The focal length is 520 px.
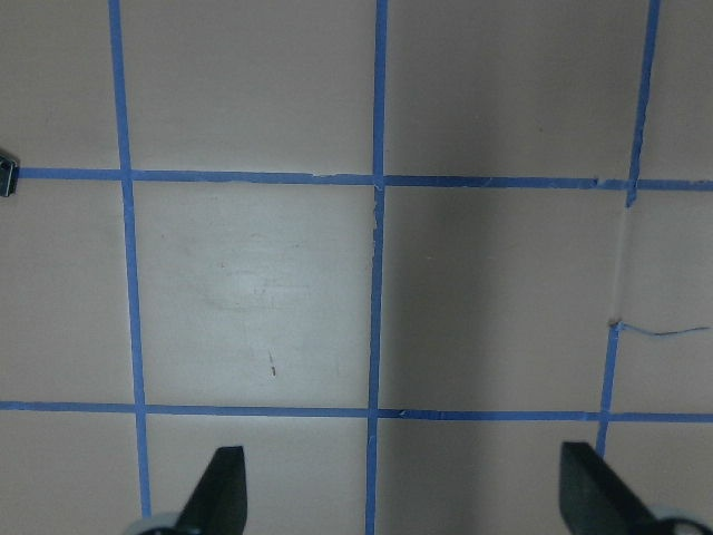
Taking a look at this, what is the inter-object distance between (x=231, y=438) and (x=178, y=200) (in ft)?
0.83

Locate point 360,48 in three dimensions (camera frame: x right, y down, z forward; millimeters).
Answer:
(1, -201, 469)

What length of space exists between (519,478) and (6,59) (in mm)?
651

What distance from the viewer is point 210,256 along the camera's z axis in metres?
0.51

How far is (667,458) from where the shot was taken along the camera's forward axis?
54.9 cm

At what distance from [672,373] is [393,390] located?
0.29m

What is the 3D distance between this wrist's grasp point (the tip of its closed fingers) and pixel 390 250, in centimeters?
35.3

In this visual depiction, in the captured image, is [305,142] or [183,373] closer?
[305,142]

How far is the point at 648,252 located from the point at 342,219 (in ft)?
0.99

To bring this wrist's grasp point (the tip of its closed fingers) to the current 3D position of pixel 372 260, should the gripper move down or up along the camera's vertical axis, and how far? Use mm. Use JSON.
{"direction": "up", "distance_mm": 67}

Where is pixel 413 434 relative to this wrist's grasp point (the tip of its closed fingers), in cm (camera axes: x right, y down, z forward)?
(4.5, 11.5, 38.2)

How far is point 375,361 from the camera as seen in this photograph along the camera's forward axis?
1.727ft

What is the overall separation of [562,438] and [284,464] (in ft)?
0.96

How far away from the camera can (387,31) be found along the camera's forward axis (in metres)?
0.47

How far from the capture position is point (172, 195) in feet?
1.62

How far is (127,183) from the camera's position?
49.1cm

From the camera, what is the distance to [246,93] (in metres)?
0.48

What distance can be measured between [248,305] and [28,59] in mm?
302

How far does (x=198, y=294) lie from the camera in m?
0.51

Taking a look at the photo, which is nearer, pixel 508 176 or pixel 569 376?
pixel 508 176

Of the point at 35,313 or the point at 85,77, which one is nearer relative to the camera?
the point at 85,77

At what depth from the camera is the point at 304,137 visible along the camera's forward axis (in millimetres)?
484

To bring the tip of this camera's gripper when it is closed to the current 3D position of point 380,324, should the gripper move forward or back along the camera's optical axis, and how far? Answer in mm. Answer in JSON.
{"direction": "forward", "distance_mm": 359}

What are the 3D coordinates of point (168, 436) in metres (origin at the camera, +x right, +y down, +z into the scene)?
(-0.200, 0.175, 0.542)

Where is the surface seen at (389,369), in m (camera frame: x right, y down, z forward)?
(0.031, 0.102, 0.529)
